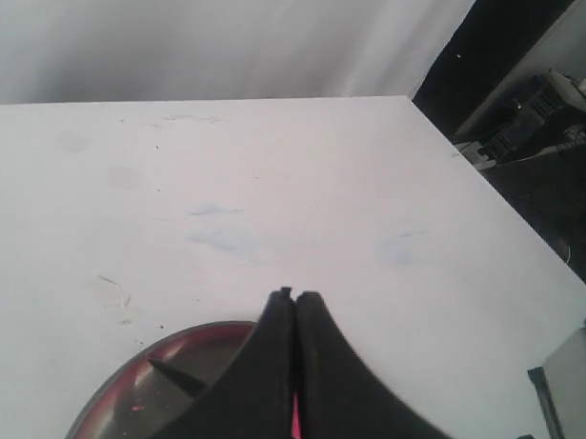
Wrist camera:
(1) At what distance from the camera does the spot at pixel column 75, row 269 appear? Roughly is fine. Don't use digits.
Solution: fifteen inches
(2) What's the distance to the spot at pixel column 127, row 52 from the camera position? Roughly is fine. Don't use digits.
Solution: twenty-three inches
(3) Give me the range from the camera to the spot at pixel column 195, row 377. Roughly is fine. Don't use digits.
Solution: fourteen inches
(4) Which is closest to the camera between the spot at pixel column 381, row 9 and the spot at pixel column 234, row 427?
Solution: the spot at pixel column 234, row 427
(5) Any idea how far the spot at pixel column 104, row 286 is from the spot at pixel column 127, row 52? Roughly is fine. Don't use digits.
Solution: thirteen inches
